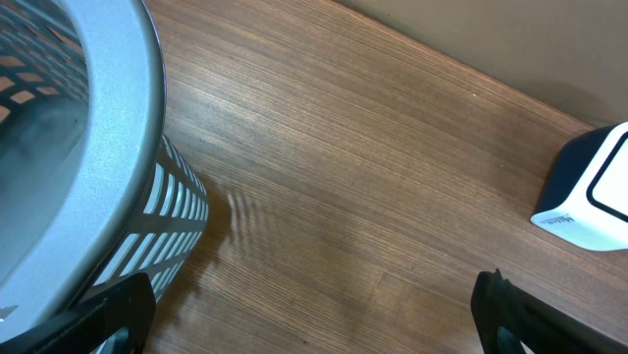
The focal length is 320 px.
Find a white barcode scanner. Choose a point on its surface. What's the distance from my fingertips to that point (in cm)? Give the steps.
Where the fingertips would meet: at (310, 290), depth ≈ 9.5 cm
White barcode scanner: at (581, 211), depth ≈ 32.1 cm
Ahead = object depth - fingertip depth = 32.1 - 9.5 = 22.6 cm
Right of the fingertips ≈ 27.4 cm
Down from the fingertips ≈ 0.1 cm
Straight-line distance = √(ahead² + right² + down²) = √(22.6² + 27.4² + 0.1²) = 35.5 cm
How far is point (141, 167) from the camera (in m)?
0.09
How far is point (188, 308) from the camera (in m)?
0.34
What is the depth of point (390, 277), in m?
0.36
